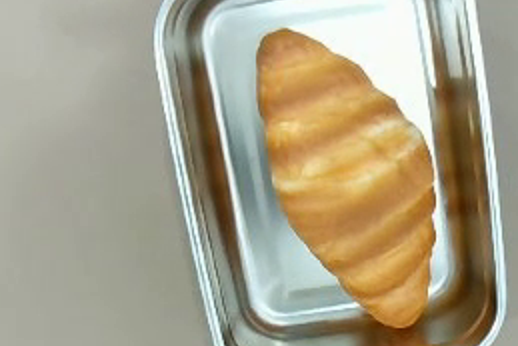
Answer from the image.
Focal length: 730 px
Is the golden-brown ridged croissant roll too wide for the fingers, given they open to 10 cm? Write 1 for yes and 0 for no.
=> 0
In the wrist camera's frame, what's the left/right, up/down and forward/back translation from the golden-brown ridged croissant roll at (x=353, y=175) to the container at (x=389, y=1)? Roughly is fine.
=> 2 cm right, 8 cm up, 2 cm forward
